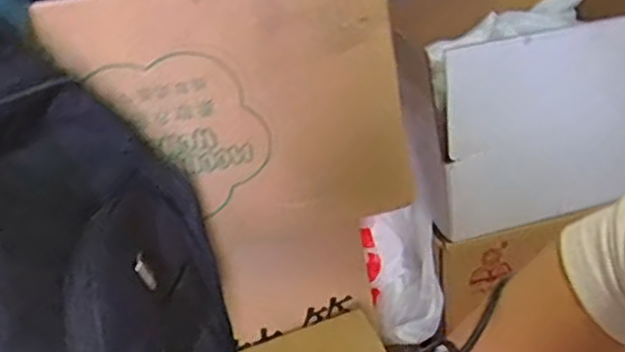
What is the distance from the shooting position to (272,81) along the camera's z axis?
2.202ft

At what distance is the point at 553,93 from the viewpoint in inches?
34.51

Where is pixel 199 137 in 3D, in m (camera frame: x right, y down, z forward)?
(-0.101, -0.035, 0.686)

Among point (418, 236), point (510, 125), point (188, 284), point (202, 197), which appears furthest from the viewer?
point (418, 236)

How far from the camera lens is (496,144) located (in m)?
0.878

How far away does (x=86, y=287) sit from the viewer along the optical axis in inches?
17.24

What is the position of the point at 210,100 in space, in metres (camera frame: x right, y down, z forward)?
(-0.089, -0.068, 0.670)

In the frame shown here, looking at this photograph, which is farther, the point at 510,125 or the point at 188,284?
the point at 510,125

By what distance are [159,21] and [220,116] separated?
101 mm

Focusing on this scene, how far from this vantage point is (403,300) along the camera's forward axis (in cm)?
98.1

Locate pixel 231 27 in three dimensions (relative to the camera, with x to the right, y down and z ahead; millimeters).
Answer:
(-67, -128, 640)

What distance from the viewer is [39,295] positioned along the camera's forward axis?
41.2cm

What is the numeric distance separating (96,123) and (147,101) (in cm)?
8.8

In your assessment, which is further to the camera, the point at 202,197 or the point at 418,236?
the point at 418,236

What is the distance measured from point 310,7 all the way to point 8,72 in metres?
0.240

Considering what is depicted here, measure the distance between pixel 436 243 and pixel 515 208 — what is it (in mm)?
115

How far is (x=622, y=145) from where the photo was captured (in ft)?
3.071

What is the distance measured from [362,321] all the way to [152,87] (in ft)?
1.259

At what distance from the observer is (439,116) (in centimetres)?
86.6

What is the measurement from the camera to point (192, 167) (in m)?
0.700

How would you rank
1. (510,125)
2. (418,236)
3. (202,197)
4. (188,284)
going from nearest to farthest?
1. (188,284)
2. (202,197)
3. (510,125)
4. (418,236)

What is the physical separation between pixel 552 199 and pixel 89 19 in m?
0.609
